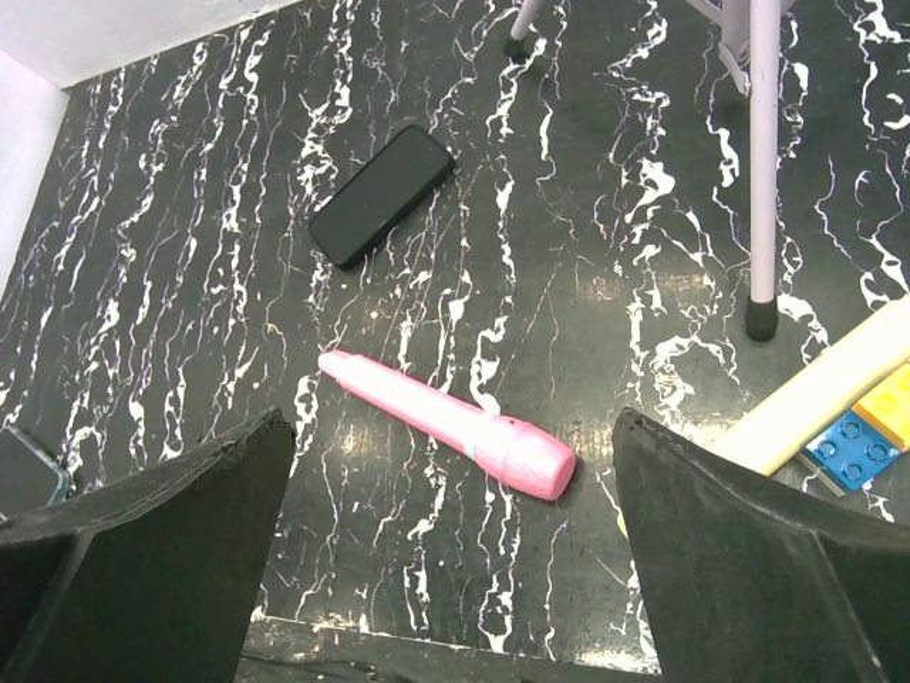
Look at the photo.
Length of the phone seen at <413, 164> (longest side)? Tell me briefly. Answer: Somewhere around 15.0 centimeters.
